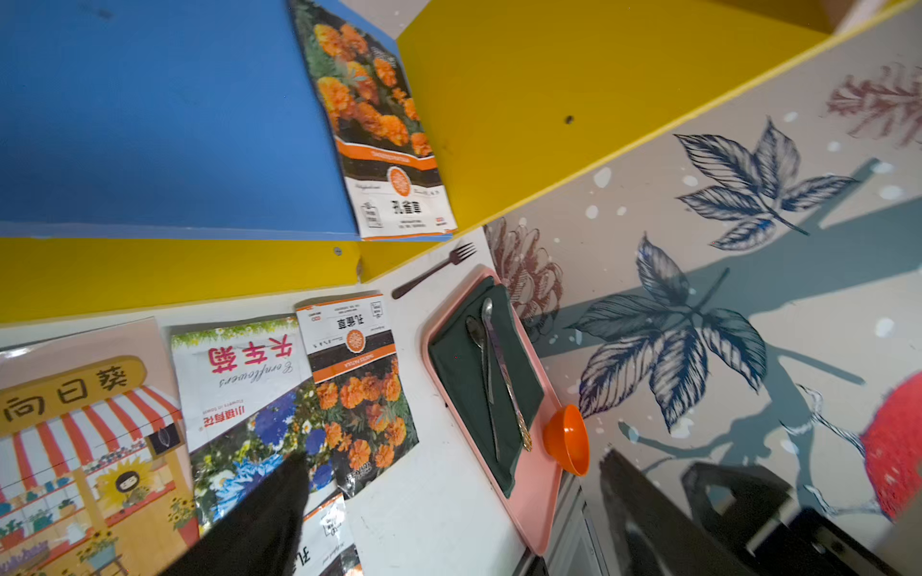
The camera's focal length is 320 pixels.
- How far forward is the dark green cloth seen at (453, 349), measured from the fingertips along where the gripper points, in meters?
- 0.318 meters.
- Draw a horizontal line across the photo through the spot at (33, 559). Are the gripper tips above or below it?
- Above.
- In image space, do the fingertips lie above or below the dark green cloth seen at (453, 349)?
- Below.
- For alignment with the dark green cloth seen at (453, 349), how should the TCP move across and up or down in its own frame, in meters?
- 0.003 meters to the left, 0.208 meters down.
